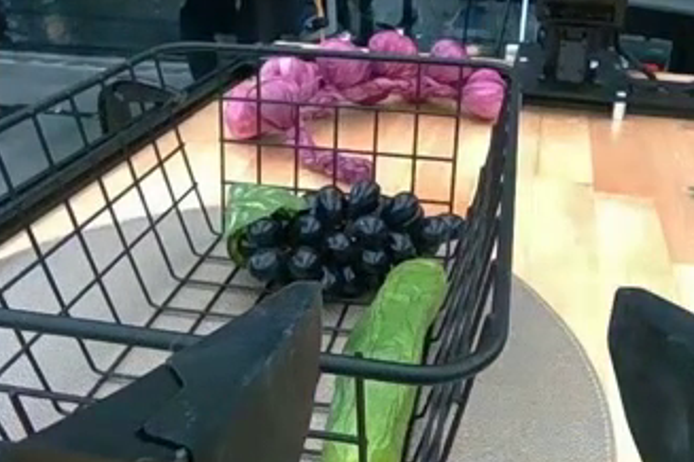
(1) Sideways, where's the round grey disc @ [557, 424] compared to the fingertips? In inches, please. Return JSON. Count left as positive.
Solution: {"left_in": -2.4}
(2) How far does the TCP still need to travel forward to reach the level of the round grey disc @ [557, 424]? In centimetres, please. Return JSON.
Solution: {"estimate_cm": 17.7}
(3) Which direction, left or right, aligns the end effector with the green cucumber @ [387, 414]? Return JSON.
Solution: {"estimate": "left"}
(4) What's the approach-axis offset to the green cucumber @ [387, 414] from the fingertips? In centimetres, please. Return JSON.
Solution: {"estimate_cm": 14.6}
